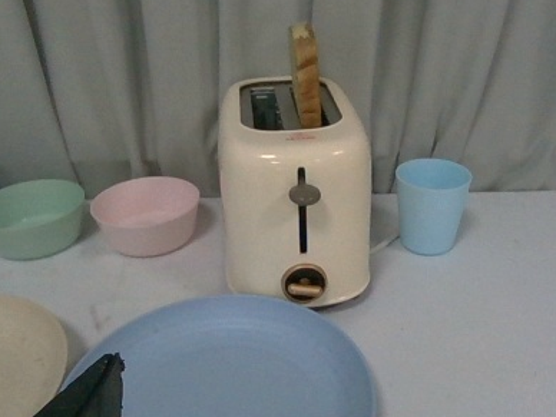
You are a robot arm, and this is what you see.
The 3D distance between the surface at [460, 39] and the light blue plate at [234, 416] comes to 45.8cm.
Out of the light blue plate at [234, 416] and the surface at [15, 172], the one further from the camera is the surface at [15, 172].
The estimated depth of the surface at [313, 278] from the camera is 50.3cm.
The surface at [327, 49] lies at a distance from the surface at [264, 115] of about 12.5cm.
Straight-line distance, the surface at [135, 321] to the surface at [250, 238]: 12.3cm.
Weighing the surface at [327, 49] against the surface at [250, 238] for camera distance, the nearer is the surface at [250, 238].
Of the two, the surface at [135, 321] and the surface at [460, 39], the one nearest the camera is the surface at [135, 321].
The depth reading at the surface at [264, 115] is 55.3cm.
